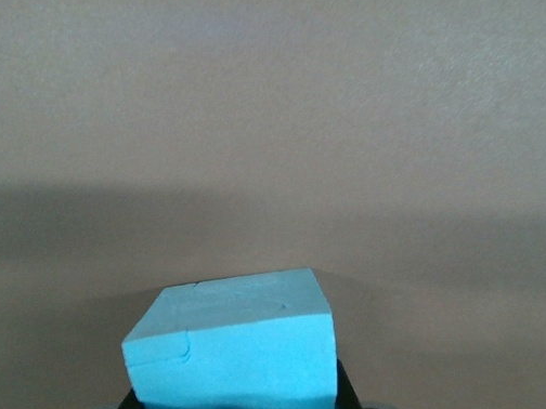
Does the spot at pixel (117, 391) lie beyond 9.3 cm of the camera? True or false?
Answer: True.
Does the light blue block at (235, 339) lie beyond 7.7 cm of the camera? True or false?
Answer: True.
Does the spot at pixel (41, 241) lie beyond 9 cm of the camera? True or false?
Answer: True.
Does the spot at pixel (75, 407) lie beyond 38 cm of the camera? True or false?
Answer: False.
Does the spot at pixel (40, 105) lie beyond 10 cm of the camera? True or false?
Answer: True.
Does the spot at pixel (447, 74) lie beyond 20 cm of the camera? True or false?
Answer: False.
